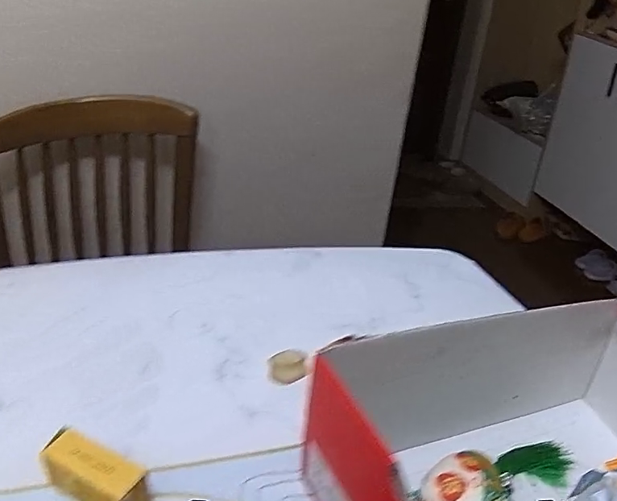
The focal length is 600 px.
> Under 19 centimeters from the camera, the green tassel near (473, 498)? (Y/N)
N
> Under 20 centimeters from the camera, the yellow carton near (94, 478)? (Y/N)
N
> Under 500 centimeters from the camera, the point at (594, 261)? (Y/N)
Y
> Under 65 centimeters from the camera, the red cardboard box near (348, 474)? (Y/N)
Y
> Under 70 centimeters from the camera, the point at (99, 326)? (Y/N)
Y
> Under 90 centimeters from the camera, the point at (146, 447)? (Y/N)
Y
